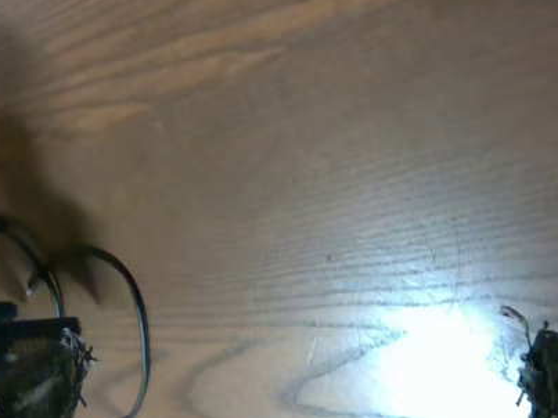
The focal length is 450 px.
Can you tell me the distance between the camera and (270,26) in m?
0.27

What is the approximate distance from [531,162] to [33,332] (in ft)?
1.06

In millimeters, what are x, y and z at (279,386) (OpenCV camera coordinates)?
(0, 125, 313)

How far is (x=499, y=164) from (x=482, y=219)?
0.03m

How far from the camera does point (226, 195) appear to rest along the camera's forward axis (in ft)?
0.99

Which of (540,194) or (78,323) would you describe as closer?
(540,194)

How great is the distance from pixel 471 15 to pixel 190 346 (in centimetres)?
28.4

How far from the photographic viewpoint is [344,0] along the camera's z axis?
0.803 ft

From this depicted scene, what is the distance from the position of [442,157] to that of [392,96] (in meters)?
0.04

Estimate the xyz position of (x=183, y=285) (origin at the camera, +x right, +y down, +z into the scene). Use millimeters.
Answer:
(-70, 57, 331)

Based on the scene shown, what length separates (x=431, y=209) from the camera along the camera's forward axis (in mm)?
246

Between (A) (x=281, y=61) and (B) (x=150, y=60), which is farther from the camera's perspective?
(B) (x=150, y=60)

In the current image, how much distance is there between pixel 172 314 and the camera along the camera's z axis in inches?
13.43

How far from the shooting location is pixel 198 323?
33.2 centimetres

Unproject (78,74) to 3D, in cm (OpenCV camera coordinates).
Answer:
(-14.7, -9.9, 33.3)

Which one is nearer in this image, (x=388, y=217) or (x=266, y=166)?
(x=388, y=217)

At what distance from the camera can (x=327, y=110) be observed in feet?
0.85

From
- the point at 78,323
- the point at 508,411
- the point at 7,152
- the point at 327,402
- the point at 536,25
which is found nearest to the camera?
the point at 536,25

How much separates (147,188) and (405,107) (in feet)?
0.62

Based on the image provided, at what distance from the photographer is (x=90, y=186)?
0.35 m

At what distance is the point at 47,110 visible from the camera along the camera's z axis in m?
0.35

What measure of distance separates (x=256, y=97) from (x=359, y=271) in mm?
124

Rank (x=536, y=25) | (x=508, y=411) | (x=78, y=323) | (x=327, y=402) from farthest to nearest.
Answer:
1. (x=78, y=323)
2. (x=327, y=402)
3. (x=508, y=411)
4. (x=536, y=25)
